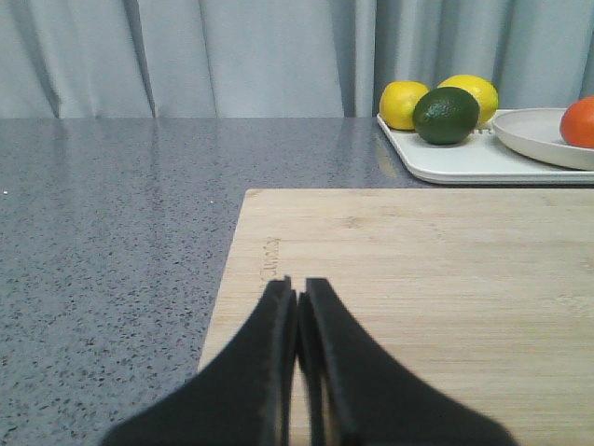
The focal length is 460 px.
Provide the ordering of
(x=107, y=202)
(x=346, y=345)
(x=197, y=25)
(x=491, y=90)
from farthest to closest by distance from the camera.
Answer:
(x=197, y=25)
(x=491, y=90)
(x=107, y=202)
(x=346, y=345)

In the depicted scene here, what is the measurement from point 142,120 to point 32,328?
0.470 m

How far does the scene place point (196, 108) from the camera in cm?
66.9

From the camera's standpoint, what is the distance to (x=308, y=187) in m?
0.424

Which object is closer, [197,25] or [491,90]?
[491,90]

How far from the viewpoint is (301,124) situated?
25.20 inches

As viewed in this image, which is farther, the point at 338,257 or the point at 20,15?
the point at 20,15

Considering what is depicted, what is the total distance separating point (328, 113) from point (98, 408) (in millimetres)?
556

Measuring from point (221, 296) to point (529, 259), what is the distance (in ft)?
0.598

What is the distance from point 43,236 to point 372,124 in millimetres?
443

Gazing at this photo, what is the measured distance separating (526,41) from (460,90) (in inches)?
9.54

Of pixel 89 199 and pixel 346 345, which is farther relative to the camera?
pixel 89 199

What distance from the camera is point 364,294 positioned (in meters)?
0.244

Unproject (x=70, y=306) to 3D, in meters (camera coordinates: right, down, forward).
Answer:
(-0.127, 0.047, 0.261)

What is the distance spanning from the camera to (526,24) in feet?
2.159

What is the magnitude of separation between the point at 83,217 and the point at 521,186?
1.255 ft

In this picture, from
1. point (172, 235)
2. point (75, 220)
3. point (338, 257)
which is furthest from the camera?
point (75, 220)

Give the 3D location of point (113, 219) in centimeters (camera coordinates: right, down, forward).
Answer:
(-14.5, -0.3, 36.2)

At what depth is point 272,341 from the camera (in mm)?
88

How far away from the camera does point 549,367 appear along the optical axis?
19.8 cm

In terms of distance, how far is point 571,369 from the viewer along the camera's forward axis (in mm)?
196

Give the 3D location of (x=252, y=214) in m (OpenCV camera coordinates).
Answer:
(-0.032, -0.006, 0.330)

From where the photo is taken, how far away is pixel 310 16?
620 millimetres
